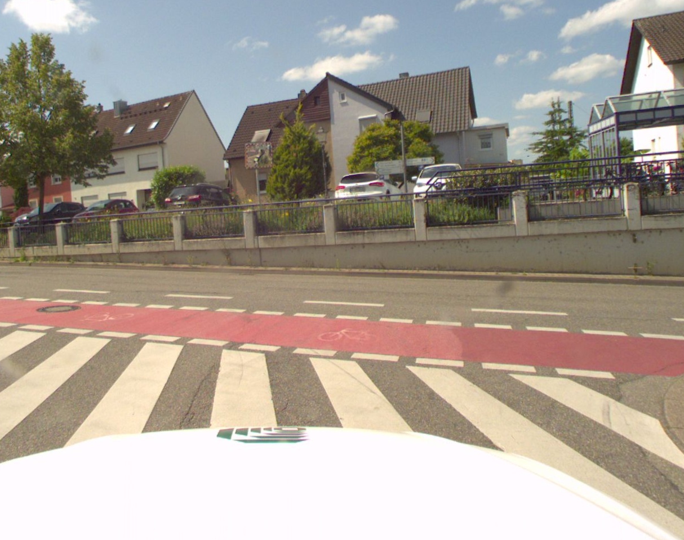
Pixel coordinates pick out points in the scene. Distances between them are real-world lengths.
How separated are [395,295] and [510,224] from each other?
17.3 feet

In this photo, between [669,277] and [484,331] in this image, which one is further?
[669,277]

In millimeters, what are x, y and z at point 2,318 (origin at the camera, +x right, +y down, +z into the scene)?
(-5309, 778, 7888)

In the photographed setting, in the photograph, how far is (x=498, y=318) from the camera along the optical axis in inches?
362

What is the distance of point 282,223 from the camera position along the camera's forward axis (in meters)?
16.8

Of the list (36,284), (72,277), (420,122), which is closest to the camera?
(36,284)

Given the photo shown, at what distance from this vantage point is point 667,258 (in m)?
15.0

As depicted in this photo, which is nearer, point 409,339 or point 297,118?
point 409,339

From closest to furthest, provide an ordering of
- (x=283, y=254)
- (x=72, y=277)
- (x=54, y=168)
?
1. (x=72, y=277)
2. (x=283, y=254)
3. (x=54, y=168)

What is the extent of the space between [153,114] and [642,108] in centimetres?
3892

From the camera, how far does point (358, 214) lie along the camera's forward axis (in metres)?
16.4

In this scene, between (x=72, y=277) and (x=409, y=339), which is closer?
(x=409, y=339)

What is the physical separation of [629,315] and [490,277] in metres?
5.44

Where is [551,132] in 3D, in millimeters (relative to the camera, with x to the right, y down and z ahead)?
(19475, -13159, 55192)

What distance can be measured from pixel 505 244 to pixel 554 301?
446 cm

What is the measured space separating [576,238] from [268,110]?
30.9m

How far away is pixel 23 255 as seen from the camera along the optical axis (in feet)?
63.2

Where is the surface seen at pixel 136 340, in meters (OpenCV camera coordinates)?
(-2.65, 0.90, 6.74)

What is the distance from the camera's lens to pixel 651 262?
15017mm

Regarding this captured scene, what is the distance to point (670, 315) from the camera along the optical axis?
1001cm

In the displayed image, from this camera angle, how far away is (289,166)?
105ft

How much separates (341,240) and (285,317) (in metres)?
7.63

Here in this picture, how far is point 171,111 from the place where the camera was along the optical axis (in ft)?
146
